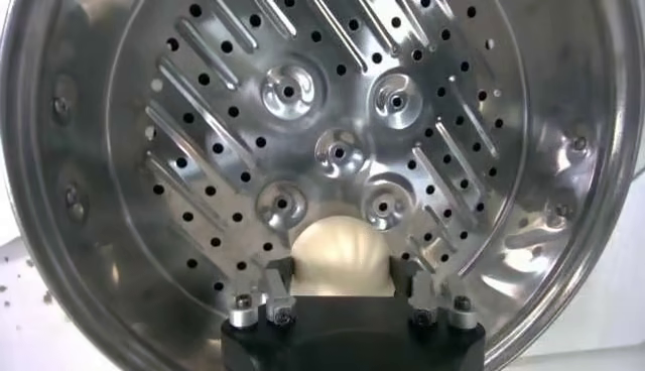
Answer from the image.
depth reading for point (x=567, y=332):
49.7 cm.
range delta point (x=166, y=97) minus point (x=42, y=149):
6.0 cm.
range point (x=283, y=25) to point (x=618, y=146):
20.5 cm.
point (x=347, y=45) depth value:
21.2 cm.
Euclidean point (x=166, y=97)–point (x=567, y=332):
60.9 cm.
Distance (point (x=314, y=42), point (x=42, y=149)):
15.1 cm.
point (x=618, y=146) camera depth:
18.7 cm.
